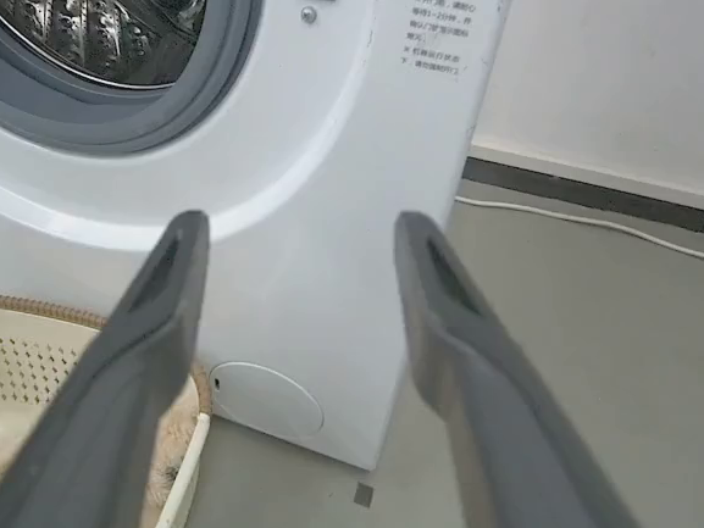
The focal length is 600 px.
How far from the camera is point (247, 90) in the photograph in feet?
1.177

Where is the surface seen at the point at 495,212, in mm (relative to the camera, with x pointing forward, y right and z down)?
(924, 212, -80)

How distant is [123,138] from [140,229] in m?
0.086

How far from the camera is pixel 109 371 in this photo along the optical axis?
80 mm

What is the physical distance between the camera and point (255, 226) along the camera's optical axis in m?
0.406

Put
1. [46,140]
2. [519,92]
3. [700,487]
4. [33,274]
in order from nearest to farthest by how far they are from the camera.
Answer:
1. [46,140]
2. [33,274]
3. [700,487]
4. [519,92]

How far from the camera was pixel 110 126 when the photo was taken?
0.407m

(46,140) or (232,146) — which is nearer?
(232,146)

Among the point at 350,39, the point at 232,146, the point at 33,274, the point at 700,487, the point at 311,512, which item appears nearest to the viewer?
the point at 350,39

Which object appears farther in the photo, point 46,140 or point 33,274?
point 33,274

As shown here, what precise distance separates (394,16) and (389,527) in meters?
0.478

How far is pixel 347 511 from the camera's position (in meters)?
0.597

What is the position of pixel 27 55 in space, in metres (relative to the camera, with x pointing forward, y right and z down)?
(0.478, -0.286, -0.183)

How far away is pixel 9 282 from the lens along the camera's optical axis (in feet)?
1.809

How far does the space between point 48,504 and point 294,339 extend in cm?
42.0

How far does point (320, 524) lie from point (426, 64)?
1.481 ft

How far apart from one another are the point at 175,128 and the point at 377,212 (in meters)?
0.151

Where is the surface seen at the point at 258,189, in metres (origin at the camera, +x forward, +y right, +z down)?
(0.406, -0.066, -0.052)

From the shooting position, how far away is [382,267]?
40.3 cm

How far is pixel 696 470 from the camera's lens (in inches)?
26.54

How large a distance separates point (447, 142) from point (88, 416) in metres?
0.279

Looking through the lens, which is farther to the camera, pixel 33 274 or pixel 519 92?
pixel 519 92

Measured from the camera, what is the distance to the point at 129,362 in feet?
0.270
